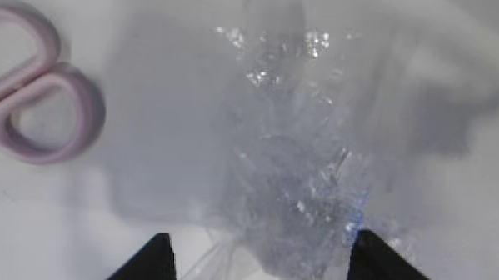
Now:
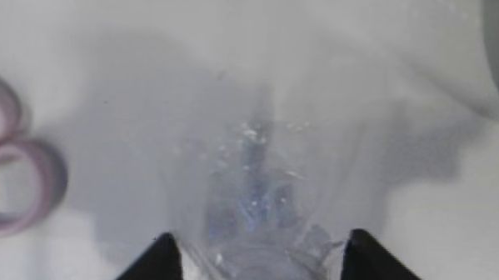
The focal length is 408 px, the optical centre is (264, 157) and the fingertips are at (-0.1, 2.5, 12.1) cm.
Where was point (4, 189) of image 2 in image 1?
[47, 120]
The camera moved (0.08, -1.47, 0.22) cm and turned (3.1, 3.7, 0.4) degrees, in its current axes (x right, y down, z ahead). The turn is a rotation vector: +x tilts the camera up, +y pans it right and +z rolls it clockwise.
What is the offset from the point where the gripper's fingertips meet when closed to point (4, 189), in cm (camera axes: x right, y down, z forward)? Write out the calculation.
Same point in image 1: (47, 120)
Lens distortion: small
Corrected for the turn = (47, 120) rotated by (-3.1, -3.7, -0.4) degrees = (13, 143)
Disparity in y = 143 - 189 = -46 px
Pixels from centre = 143 - 157 = -14 px
Depth = (focal length * move down - pixels from centre * move ahead) / disparity = (408 * (-1.47) - (-14) * 0.22) / (-46) = (-599.76 - (-3.08)) / (-46) = -596.68 / (-46) = 13.0 cm
Right of the camera = (x - centre x) * depth / focal length = (4 - 264) * 13.0 / 408 = -8.3 cm
Down from the camera = (y - centre y) * depth / focal length = (189 - 157) * 13.0 / 408 = 1.0 cm
From the fingertips = (right, down, depth) - fingertips = (-8.3, 1.0, 13.0) - (-0.1, 2.5, 12.1) = (-8.2, -1.5, 0.9) cm
If I closed now, would that point be between the fingertips? no
